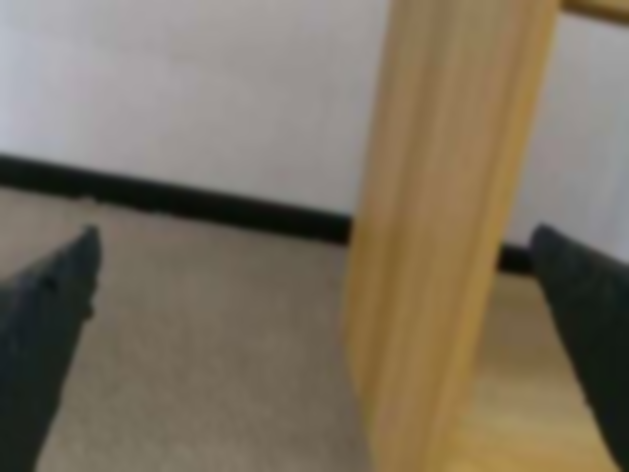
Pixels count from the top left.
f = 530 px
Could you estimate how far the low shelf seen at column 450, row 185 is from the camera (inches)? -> around 17.5 inches
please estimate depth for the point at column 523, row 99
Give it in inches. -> around 14.2 inches
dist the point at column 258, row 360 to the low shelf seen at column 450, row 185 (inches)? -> around 14.1 inches
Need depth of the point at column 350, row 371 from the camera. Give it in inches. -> around 28.2 inches
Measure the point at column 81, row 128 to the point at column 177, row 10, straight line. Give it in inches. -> around 9.6 inches
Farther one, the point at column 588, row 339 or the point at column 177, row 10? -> the point at column 177, row 10
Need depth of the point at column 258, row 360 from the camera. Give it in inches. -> around 27.7 inches
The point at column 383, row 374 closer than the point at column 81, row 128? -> yes
